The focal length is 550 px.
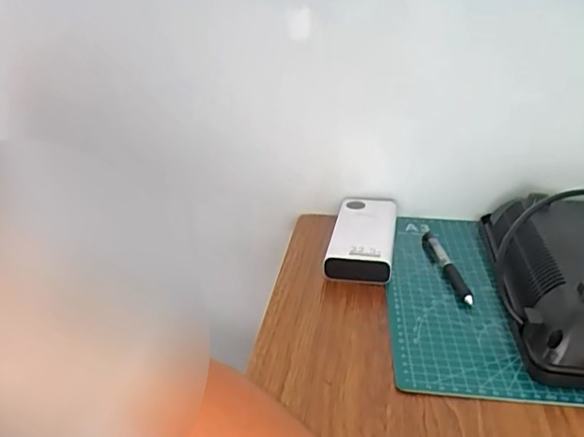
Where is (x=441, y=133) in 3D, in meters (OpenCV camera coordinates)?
(0.185, -0.105, 0.679)

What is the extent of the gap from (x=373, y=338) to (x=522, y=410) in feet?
0.419

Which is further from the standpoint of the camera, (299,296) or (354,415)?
(299,296)

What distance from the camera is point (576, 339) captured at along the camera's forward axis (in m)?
0.418

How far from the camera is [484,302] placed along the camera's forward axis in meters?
0.518

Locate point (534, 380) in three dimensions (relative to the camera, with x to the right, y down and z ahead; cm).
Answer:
(18.6, 12.4, 42.1)

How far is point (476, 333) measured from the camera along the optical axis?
473 millimetres

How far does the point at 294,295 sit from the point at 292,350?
7.1 centimetres

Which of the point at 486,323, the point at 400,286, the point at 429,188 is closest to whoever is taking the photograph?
the point at 486,323

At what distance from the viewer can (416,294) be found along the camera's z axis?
530 mm

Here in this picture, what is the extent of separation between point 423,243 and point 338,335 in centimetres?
18.7

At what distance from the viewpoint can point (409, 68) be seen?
0.492m

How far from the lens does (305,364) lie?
1.478 feet

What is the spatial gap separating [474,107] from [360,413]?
355mm

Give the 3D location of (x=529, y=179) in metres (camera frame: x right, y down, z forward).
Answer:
(0.354, -0.058, 0.820)

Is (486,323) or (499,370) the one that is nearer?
(499,370)

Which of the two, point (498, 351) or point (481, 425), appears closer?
point (481, 425)

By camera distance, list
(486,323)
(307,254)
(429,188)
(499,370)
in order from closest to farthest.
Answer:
(499,370), (486,323), (307,254), (429,188)

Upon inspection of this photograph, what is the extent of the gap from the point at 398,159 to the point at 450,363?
1.308 ft

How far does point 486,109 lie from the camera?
59.2 centimetres

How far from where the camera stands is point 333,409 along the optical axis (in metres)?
0.402

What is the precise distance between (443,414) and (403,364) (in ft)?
0.167

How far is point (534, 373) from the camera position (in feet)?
1.389
